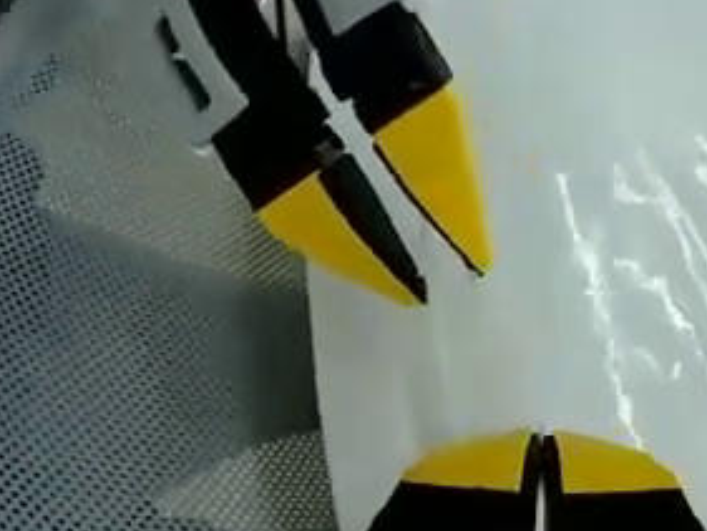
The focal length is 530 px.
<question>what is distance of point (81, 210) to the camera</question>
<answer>214 millimeters</answer>
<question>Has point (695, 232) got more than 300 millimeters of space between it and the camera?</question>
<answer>no</answer>
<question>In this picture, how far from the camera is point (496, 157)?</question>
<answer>224 millimeters</answer>
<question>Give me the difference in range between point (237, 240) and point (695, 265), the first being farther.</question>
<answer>80 millimeters</answer>
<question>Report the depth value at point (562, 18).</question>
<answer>249 millimeters</answer>
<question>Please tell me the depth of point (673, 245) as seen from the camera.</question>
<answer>176 millimeters</answer>
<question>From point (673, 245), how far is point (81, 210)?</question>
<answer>247 millimeters</answer>
